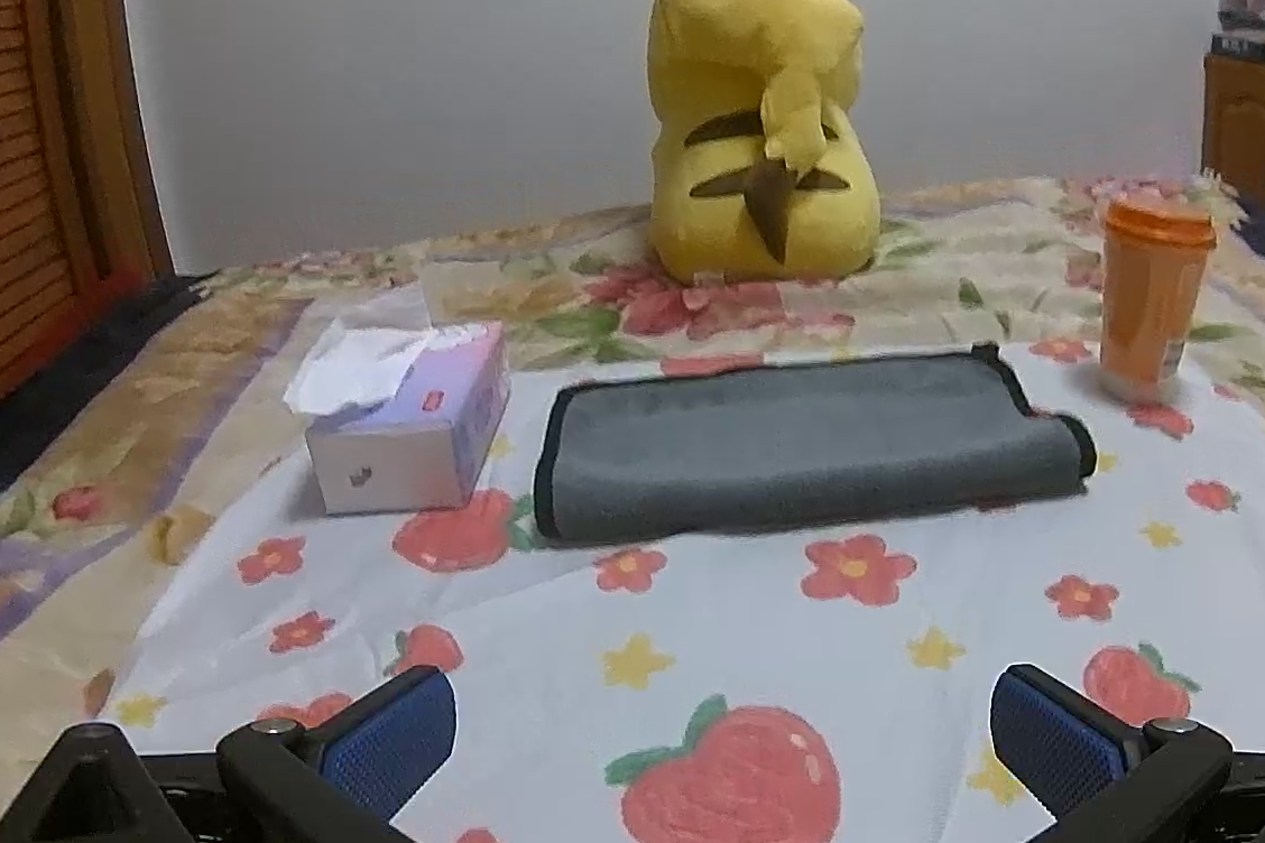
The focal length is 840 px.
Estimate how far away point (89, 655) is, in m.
0.36
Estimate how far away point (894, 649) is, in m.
0.35
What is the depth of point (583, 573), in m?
0.40
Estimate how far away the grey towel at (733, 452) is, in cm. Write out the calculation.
Physical size ≈ 30.2 cm
Opposite edges: (536, 472), (1076, 418)
Size in pixels = √((1076 − 536)² + (472 − 418)²) = 543 px
Distance from the camera = focal length × physical size / size in pixels = 840 × 30.2 / 543 = 46.7 cm
